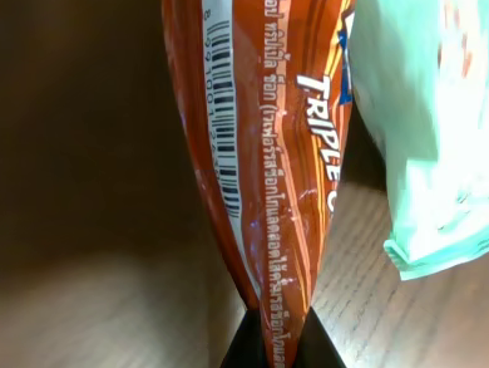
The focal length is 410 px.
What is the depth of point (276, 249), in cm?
7.0
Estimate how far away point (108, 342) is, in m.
0.116
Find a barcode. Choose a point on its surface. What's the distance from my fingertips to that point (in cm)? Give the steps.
Where the fingertips would meet: pixel (272, 342), depth ~ 9.5 cm
Barcode: pixel (220, 86), depth ~ 6.8 cm
Forward = object depth - fingertip depth = 6.8 - 9.5 = -2.7 cm
Right of the fingertips ~ -0.9 cm
Down from the fingertips ~ -5.3 cm
Distance = sqrt(forward**2 + right**2 + down**2) = sqrt((-2.7)**2 + (-0.9)**2 + (-5.3)**2) = 6.0 cm
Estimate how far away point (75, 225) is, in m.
0.109
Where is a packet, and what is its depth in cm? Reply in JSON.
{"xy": [256, 20], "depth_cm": 6.5}
